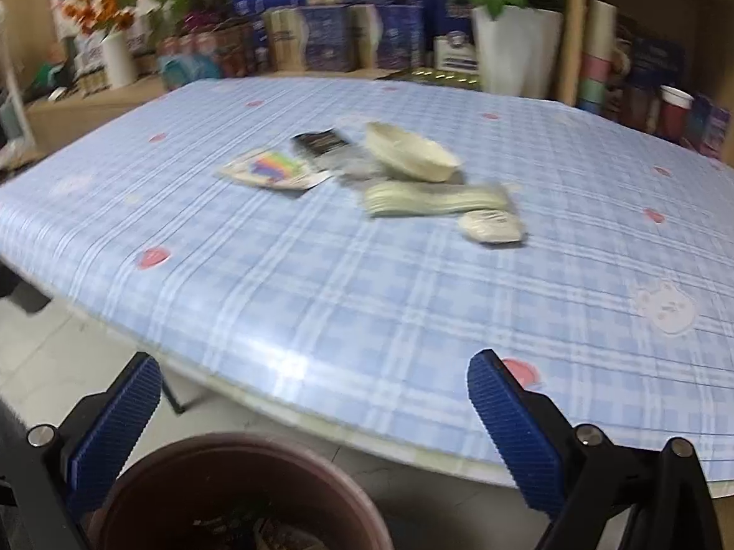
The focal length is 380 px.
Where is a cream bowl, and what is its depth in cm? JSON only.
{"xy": [407, 153], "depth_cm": 28.5}
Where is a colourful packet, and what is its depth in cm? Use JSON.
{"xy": [274, 169], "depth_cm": 35.2}
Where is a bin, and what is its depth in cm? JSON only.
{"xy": [253, 442], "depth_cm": 30.4}
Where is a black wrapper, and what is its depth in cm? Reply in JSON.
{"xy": [322, 142], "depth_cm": 37.1}
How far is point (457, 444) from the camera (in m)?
0.158
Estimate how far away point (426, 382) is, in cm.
17.7
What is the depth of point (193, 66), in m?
0.806
